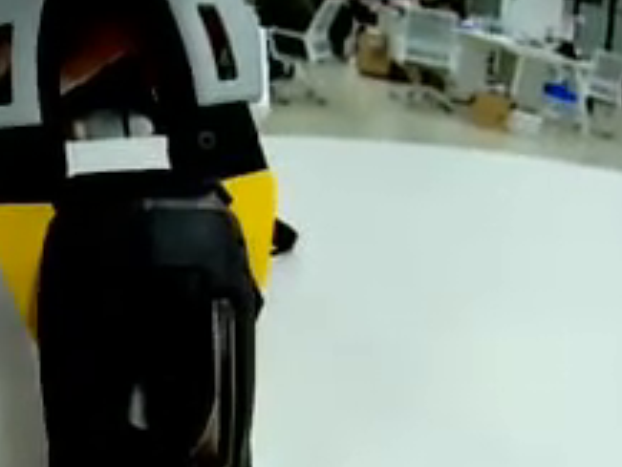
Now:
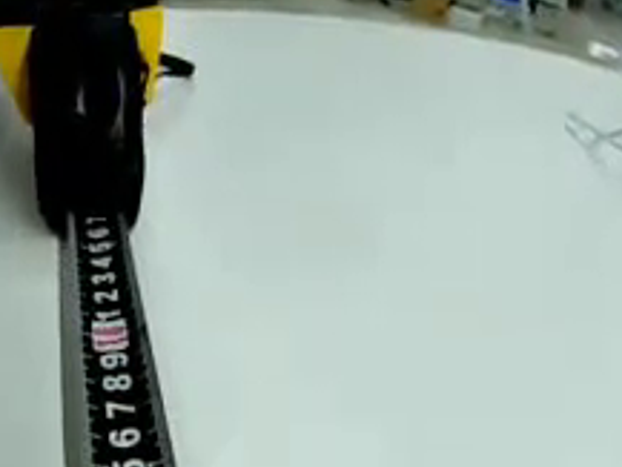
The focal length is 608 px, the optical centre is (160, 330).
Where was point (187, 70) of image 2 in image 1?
[290, 240]
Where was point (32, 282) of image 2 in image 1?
out of view
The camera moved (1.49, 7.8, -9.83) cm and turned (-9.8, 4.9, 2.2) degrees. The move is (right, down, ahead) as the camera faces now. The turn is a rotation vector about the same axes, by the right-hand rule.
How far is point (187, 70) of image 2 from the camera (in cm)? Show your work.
Match in image 1: (290, 240)
Lens distortion: too large to triangulate
Estimated depth ≈ 38.6 cm
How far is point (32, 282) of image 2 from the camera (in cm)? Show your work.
Match in image 1: out of view, so can't triangulate
Estimated depth ≈ 22.0 cm
